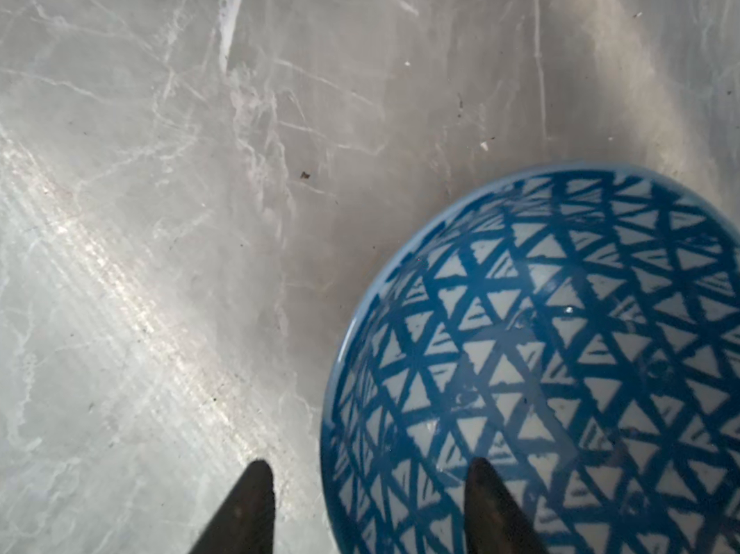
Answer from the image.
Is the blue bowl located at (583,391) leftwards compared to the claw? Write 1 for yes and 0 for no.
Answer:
0
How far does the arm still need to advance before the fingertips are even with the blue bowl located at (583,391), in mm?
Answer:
Around 48mm forward.
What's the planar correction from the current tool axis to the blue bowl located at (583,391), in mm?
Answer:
You'd move 67mm right and 24mm down.
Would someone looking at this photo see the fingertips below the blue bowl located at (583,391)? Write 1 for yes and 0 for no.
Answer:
1.
